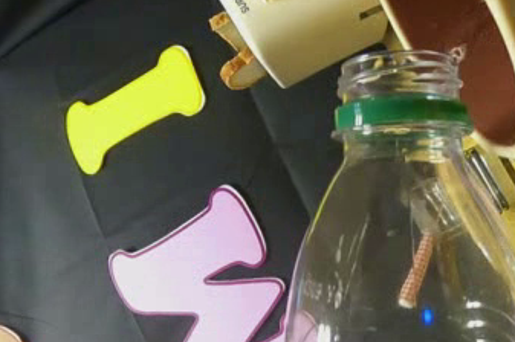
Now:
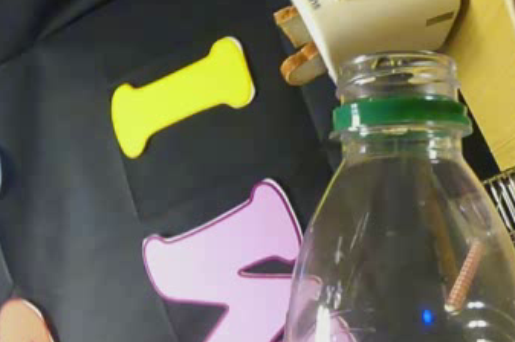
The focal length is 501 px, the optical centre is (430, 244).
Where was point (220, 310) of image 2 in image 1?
[190, 320]
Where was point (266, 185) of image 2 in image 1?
[223, 191]
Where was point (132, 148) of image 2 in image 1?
[90, 165]
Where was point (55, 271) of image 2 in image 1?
[28, 293]
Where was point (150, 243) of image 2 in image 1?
[116, 258]
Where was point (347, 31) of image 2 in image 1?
[279, 32]
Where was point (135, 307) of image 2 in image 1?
[108, 323]
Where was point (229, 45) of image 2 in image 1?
[177, 53]
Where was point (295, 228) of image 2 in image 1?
[261, 232]
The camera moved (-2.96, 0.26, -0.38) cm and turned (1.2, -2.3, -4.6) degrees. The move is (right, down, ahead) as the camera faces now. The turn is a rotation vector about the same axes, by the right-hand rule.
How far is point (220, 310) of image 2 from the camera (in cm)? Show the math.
Same point in image 1: (190, 320)
Lens distortion: too large to triangulate
Estimated depth: about 75.8 cm
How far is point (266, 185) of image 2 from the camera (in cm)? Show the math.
Same point in image 1: (223, 191)
Lens distortion: too large to triangulate
Estimated depth: about 77.1 cm
